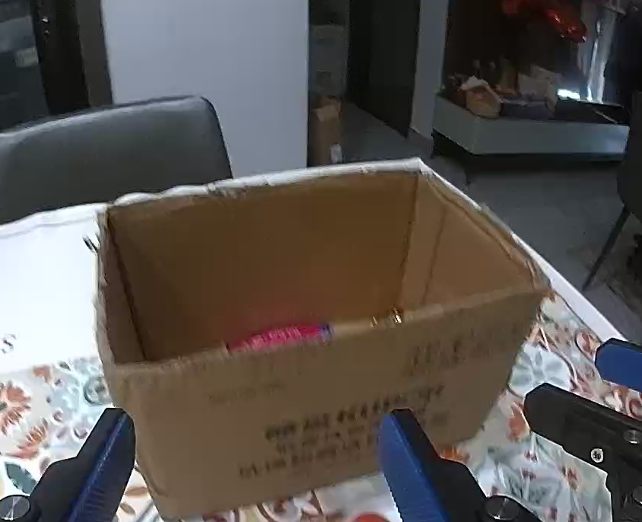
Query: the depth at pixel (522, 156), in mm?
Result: Roughly 2446 mm from the viewpoint.
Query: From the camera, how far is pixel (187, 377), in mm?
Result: Around 175 mm.
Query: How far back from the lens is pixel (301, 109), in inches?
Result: I'd say 56.7 in.
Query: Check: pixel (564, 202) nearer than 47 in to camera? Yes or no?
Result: No
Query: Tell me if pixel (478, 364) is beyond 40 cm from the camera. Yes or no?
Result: No
